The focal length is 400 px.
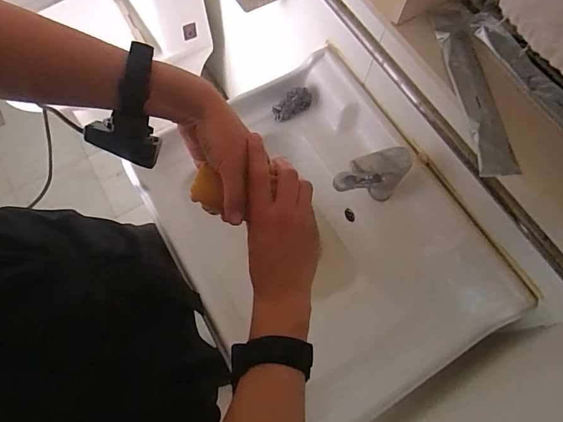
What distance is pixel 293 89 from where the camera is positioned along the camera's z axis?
0.80 m

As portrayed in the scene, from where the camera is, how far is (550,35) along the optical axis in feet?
1.06

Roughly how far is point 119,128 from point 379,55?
36.4 centimetres

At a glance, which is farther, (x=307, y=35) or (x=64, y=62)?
(x=307, y=35)

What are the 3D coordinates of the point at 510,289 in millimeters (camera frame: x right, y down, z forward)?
(369, 126, 661)

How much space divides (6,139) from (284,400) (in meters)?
1.74

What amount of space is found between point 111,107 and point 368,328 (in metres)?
0.55

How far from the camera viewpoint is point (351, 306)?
0.74 m

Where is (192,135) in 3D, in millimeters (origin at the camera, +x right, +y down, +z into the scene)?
(-95, -81, 422)

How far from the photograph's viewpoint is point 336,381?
2.144 ft

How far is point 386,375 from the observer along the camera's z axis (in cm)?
64.6

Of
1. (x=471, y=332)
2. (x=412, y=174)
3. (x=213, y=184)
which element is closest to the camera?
(x=213, y=184)

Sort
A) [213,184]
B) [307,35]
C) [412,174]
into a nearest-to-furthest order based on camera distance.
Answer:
[213,184] < [412,174] < [307,35]

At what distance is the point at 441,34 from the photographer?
46.7 centimetres

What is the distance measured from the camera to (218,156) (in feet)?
1.34

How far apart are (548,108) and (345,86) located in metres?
0.41

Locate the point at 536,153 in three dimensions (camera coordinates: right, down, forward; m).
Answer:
(0.281, -0.064, 0.451)

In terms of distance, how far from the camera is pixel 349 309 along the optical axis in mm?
741

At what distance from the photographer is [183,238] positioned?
0.75 metres

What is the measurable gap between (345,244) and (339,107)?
271mm

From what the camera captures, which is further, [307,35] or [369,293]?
[307,35]

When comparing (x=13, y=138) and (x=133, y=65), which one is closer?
(x=133, y=65)

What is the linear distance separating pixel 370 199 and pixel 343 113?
179 mm
